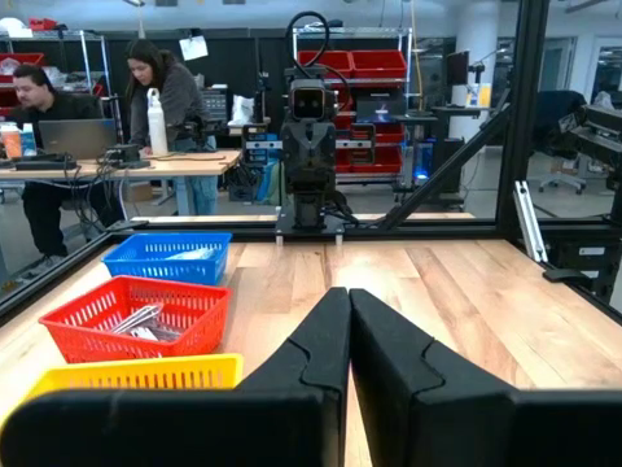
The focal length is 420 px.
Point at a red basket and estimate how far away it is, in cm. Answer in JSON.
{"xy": [185, 300], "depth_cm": 46.6}
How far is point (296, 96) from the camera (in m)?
0.578
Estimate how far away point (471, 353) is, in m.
0.432
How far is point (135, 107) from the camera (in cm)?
260.2
